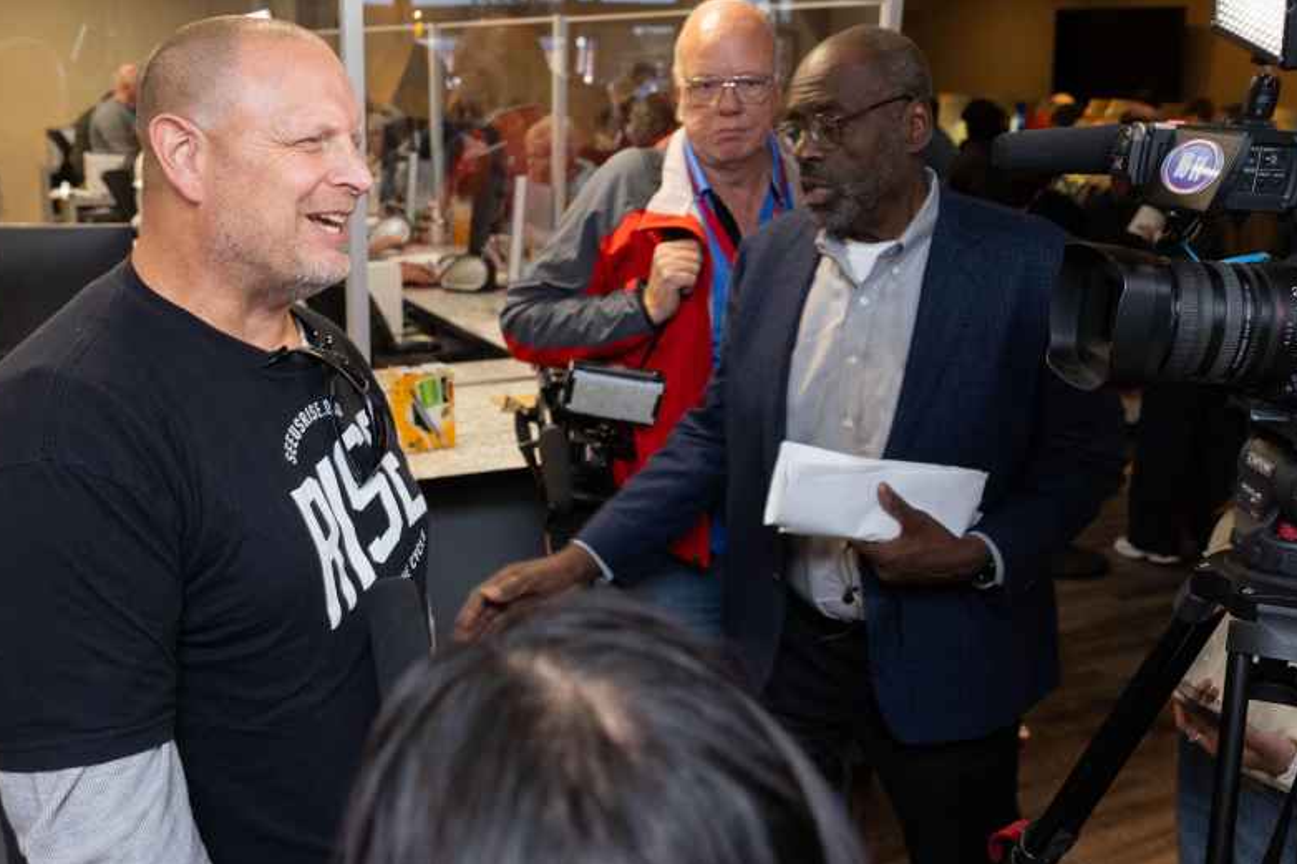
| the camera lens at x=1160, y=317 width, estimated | 0.09 m |
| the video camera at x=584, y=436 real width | 0.16 m |
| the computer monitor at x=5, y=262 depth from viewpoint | 2.48 m |
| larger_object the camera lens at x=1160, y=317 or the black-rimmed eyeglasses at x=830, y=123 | the camera lens |
